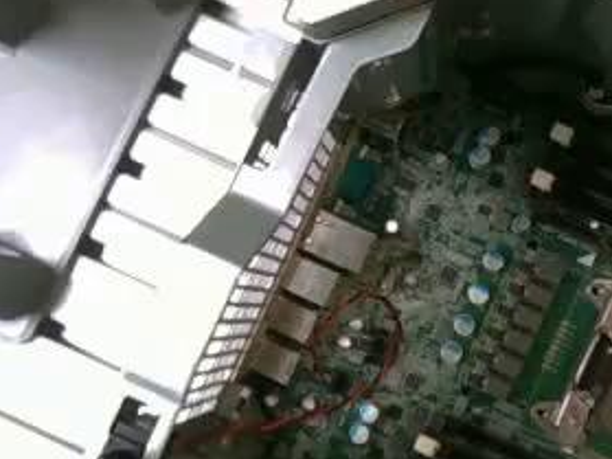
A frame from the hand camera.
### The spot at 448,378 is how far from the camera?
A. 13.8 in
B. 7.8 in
A.

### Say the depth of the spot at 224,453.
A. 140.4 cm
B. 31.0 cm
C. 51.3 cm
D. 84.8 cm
B.

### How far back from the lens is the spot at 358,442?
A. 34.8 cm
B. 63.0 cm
A.

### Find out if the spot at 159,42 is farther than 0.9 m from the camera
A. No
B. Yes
A.

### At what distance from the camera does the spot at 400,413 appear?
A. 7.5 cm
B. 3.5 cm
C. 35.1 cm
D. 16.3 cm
C.

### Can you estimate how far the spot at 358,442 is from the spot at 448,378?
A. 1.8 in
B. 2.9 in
A.

